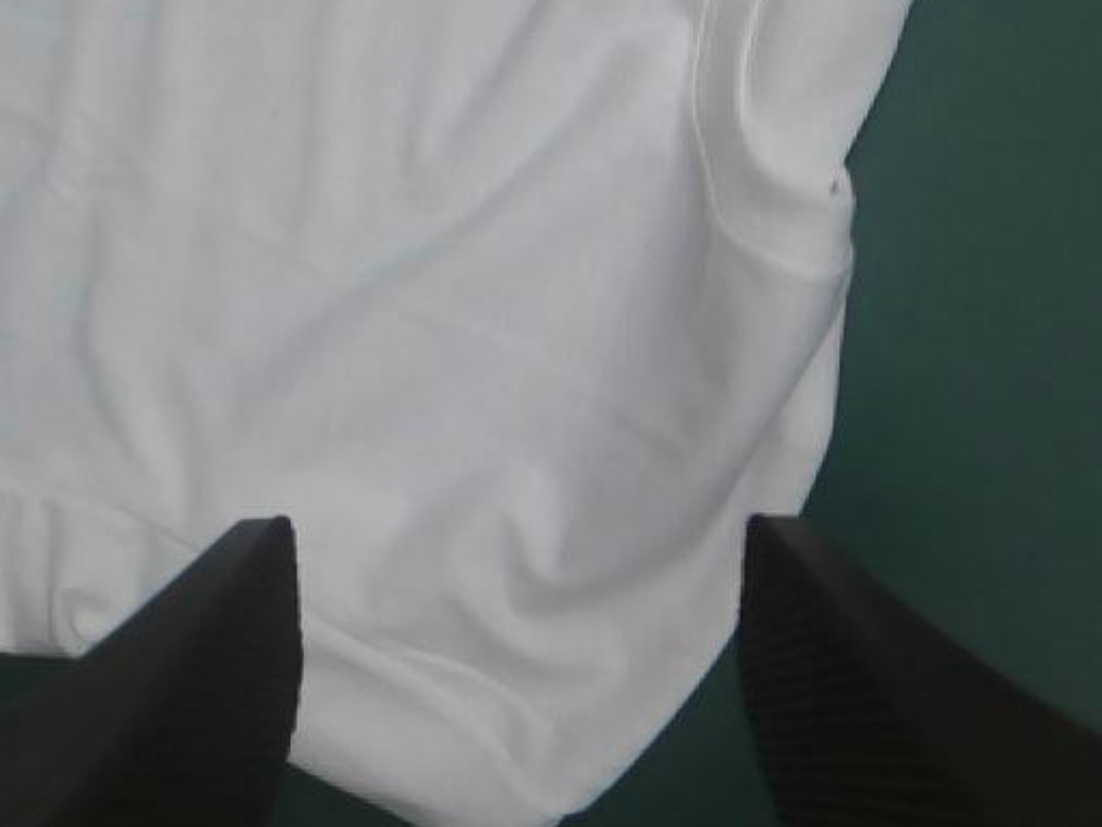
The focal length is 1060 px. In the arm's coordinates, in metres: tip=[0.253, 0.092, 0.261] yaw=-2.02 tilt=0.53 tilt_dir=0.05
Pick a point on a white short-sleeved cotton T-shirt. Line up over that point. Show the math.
White short-sleeved cotton T-shirt: at (388, 201)
Spot straight below the gripper: (673, 493)
Gap right in the image: about -0.086 m
Gap up in the image: about 0.085 m
Image right, in the arm's axes = (cos(yaw), sin(yaw)) = (cos(-2.02), sin(-2.02)) = (-0.434, -0.901)
Image up, in the arm's axes = (-sin(yaw), cos(yaw)) = (0.901, -0.434)
Move = gap right * image right + gap up * image up = -0.086 * (-0.434, -0.901) + 0.085 * (0.901, -0.434) = (0.114, 0.041) m
New position = tip + move = (0.253, 0.092) + (0.114, 0.041) = (0.367, 0.133) m
Length of the move = sqrt(0.114^2 + 0.041^2) = 0.121 m
Lined up already (within 0.02 m)? 0.121 >= 0.02, so no
